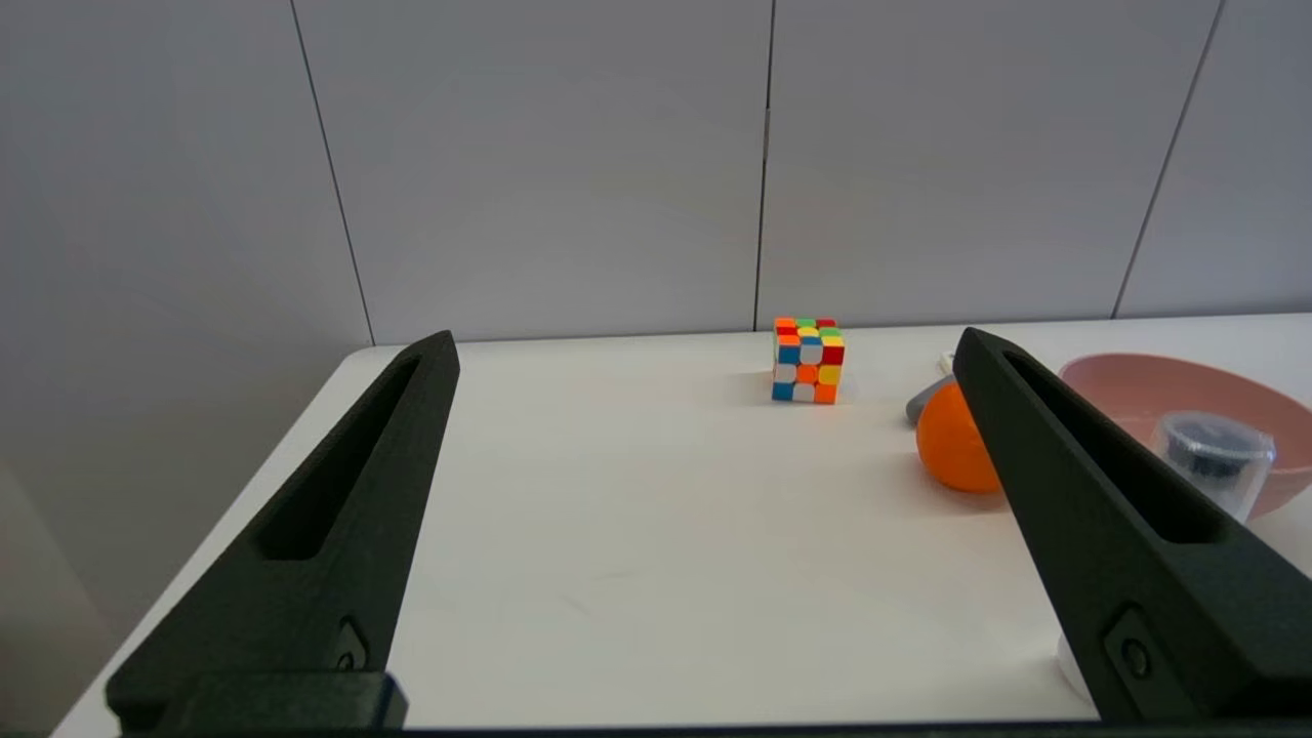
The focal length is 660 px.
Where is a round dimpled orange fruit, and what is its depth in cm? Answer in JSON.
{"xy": [954, 454], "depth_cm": 44.3}
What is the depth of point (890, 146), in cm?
61.7
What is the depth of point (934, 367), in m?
0.635
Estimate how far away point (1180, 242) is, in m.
0.683
